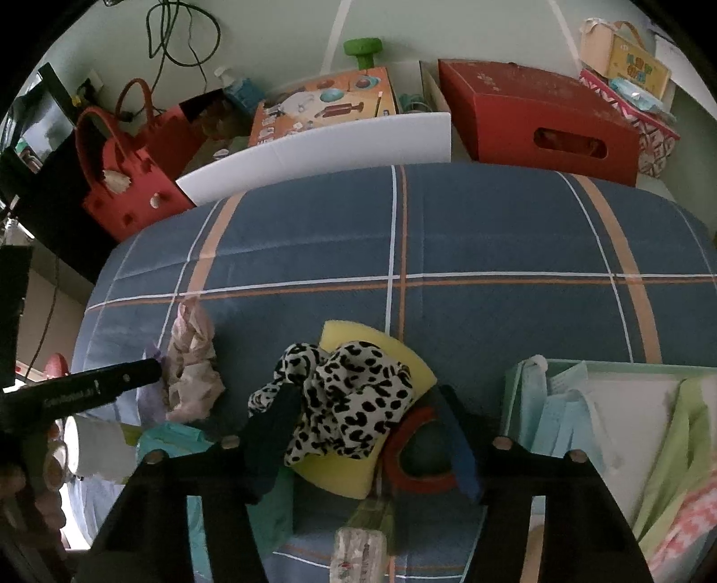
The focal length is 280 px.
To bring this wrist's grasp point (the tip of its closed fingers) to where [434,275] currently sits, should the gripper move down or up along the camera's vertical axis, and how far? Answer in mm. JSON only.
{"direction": "up", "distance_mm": 69}

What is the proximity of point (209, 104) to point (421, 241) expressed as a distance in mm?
532

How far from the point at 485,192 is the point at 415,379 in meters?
0.20

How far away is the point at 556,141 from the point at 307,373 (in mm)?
449

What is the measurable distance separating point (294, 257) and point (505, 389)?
202mm

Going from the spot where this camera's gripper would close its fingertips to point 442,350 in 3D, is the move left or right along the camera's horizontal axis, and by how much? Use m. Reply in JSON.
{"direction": "right", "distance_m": 0.053}

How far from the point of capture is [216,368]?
0.693 feet

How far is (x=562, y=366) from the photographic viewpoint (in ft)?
0.43

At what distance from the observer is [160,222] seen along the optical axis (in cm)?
35.4

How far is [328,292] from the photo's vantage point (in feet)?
0.72

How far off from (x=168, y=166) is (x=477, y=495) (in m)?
0.52

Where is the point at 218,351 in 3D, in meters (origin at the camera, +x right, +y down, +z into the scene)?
(-0.128, 0.030, 0.218)

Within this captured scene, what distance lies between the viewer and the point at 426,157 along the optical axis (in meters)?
0.30

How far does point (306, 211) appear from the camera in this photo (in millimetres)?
267

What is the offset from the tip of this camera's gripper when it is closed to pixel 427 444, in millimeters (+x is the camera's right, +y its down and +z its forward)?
(39, 44, 29)

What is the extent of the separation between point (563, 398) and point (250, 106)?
67.5 cm

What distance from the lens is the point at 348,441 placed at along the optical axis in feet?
0.34

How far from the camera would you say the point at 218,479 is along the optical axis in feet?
0.21

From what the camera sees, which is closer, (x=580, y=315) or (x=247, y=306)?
(x=580, y=315)

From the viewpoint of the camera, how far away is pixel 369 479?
0.14 metres

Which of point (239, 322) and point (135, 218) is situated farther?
point (135, 218)

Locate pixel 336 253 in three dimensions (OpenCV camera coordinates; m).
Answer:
(-0.023, -0.055, 0.234)

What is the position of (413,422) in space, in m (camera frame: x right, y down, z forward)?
(0.030, 0.063, 0.153)

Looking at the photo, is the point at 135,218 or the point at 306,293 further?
the point at 135,218

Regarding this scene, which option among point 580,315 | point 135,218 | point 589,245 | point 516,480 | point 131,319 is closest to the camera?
point 516,480

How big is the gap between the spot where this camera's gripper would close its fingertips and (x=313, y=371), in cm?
2.7

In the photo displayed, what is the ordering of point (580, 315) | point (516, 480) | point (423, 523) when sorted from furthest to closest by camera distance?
point (580, 315)
point (423, 523)
point (516, 480)
